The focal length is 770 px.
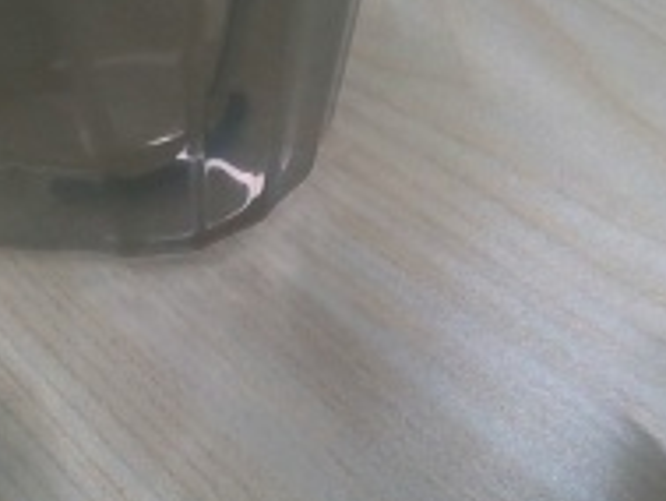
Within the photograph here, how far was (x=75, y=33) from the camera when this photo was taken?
126mm

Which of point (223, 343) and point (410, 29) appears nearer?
point (223, 343)

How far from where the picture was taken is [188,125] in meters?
0.12

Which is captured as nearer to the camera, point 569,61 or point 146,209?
point 146,209

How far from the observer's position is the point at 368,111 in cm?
12.8

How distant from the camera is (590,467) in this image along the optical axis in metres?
0.10

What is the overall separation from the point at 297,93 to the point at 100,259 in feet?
0.14

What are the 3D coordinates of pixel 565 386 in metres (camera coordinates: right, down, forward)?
(0.031, 0.018, 0.106)

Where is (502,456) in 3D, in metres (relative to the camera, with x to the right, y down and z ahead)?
(0.022, 0.027, 0.100)

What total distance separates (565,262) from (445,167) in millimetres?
23

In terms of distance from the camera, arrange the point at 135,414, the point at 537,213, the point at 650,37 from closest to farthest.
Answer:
the point at 135,414, the point at 537,213, the point at 650,37

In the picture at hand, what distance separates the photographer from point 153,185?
0.12 m

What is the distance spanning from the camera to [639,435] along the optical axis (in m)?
0.10

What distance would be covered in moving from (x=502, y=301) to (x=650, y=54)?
0.06 m

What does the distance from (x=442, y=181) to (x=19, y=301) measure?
0.07 meters

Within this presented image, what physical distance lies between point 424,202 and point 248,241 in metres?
0.03

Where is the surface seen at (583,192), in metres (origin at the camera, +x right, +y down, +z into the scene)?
(0.038, -0.009, 0.123)

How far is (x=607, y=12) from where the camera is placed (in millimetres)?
144

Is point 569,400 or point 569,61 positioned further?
point 569,61

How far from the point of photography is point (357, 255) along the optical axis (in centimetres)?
11.4

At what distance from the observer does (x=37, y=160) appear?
117 mm

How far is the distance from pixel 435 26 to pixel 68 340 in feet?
0.27

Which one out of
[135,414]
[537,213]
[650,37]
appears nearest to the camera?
[135,414]
